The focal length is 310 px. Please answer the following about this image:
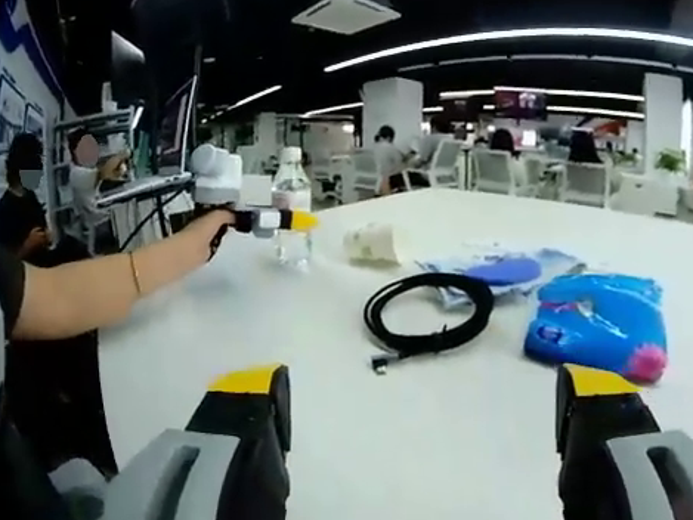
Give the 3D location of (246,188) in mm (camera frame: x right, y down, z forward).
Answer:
(-722, -479, 2087)

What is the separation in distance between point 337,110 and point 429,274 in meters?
5.391

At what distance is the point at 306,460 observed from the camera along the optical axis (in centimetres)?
17.4

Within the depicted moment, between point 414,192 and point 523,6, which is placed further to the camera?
point 523,6

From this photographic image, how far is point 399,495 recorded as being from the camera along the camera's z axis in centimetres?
14.3

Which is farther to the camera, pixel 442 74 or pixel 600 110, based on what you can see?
pixel 442 74

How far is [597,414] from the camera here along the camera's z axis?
0.060 m

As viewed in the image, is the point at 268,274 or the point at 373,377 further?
the point at 268,274

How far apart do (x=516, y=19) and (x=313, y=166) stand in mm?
3695

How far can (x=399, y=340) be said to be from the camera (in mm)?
269

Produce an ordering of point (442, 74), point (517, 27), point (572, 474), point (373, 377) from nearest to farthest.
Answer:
point (572, 474) < point (373, 377) < point (517, 27) < point (442, 74)

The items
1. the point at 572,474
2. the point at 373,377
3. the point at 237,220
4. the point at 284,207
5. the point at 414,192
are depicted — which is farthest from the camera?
the point at 414,192

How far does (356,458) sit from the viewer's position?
0.173 m

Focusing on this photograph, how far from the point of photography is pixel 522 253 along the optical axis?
1.370 ft

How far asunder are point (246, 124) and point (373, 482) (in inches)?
233.71

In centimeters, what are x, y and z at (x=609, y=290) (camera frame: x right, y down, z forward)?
(21.8, 3.2, 19.5)

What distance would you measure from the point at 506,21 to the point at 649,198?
2.797m

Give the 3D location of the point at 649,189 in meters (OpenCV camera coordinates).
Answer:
(2.727, -0.597, 1.802)

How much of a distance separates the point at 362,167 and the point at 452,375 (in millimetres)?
3631

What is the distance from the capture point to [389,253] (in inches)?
17.27

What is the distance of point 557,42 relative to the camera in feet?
9.256

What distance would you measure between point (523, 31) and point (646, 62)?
2051mm

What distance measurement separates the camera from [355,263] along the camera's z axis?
488mm
